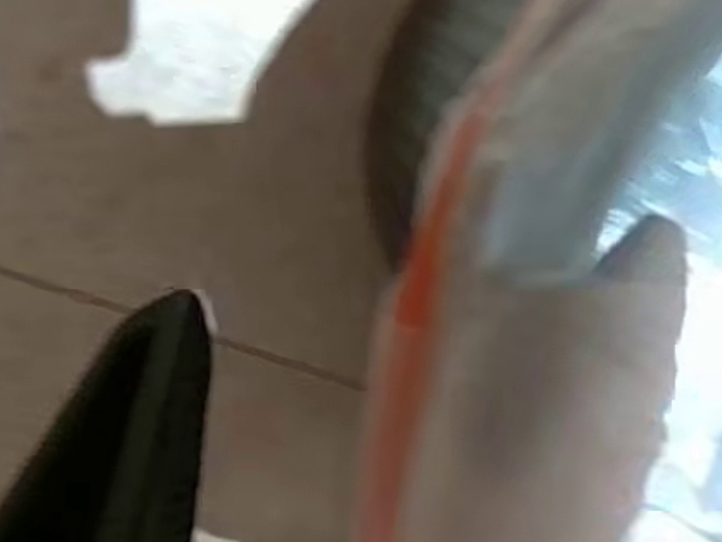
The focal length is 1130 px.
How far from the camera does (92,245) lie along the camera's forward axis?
0.42 metres

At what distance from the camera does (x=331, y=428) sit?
1.537ft

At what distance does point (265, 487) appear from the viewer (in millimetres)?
472

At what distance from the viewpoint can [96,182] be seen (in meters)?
0.41

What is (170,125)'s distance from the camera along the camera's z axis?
0.41 metres

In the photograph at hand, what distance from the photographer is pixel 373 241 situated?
44.3cm

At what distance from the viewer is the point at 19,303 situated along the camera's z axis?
0.42m
